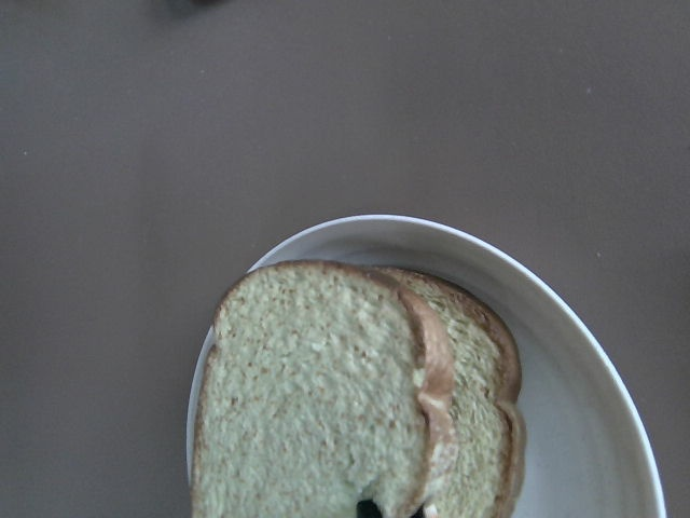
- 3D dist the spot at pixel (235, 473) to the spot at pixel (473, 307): 4.4 inches
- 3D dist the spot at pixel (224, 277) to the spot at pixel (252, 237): 1.2 inches
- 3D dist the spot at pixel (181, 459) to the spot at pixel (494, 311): 8.4 inches
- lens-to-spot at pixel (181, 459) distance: 11.6 inches
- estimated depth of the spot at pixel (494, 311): 7.3 inches
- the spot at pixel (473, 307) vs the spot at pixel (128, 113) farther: the spot at pixel (128, 113)
